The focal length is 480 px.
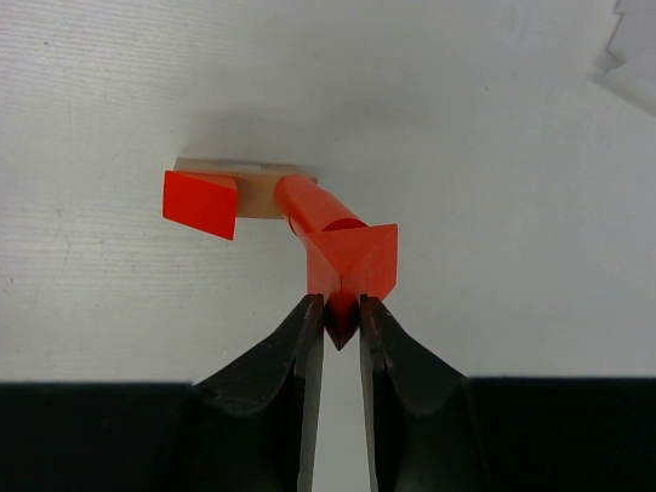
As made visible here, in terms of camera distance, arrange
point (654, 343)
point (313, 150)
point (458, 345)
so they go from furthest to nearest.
point (654, 343) → point (458, 345) → point (313, 150)

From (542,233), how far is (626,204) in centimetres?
8.7

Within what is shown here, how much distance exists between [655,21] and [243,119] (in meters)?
0.285

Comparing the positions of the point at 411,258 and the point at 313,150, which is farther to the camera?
the point at 411,258

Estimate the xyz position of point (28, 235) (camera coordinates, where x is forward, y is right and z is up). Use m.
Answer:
(0.294, -0.183, 0.006)

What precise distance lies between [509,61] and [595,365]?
1.023 feet

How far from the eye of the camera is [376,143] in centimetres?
33.2

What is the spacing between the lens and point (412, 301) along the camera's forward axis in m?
0.382

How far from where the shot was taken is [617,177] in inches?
15.60

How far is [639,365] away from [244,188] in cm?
45.7

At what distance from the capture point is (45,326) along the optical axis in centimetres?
31.5

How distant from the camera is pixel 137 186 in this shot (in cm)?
30.1

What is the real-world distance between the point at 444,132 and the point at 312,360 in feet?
0.866

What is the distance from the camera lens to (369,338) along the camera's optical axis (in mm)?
104

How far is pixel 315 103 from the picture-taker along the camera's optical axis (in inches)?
12.29

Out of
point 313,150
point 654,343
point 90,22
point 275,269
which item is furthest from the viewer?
point 654,343

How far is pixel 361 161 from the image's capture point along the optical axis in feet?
1.094

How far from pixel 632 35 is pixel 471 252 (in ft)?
0.636

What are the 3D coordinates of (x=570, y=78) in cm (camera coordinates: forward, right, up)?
(35.4, 18.4, 12.8)

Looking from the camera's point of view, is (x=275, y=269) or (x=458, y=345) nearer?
(x=275, y=269)

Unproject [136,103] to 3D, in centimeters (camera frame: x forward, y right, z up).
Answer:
(28.5, -11.4, 8.5)

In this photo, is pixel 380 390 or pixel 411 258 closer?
pixel 380 390

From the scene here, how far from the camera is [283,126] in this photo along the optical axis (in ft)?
1.023
